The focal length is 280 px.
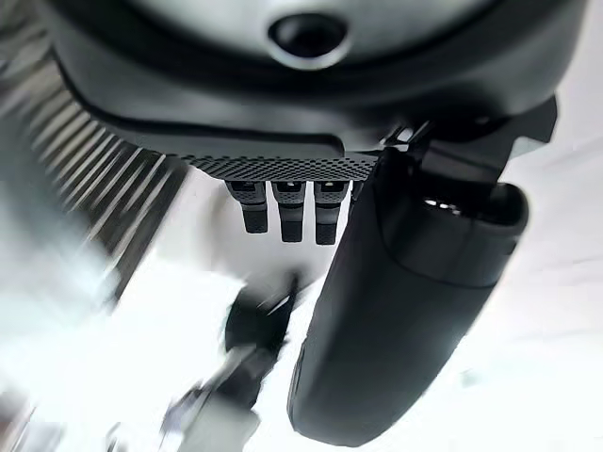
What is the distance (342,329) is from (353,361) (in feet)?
0.037

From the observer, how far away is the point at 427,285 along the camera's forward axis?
2.58 inches

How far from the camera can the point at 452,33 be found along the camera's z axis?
0.045 meters

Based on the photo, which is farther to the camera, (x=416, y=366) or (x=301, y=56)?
(x=416, y=366)

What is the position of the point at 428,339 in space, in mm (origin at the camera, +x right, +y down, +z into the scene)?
(29, 26, 74)

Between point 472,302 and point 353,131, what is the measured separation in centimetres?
4.8

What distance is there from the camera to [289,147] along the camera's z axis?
6.5cm

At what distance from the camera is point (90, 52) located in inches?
1.81

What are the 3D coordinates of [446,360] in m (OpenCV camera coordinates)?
(0.036, 0.033, 0.078)

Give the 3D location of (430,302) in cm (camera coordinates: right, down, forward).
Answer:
(2.7, 1.5, 6.8)

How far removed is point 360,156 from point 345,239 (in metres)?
0.024

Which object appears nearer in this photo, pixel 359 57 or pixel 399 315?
pixel 359 57

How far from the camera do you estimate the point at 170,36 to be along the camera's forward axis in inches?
1.84

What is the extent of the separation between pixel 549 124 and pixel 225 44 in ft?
0.206

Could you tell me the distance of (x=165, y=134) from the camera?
0.205 feet

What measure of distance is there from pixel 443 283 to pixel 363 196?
0.091 ft

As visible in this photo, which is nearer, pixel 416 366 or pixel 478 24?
pixel 478 24

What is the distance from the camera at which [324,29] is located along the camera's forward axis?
0.150 feet

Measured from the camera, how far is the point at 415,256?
0.205ft

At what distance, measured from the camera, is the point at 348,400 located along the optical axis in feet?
0.293
